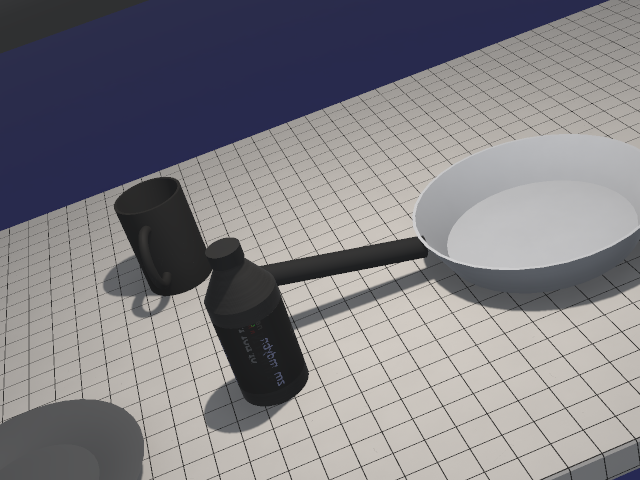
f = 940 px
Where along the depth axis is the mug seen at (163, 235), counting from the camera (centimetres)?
98.5 cm
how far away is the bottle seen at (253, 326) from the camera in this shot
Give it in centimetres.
78.1 cm
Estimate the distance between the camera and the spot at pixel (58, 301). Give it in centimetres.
108.1 cm
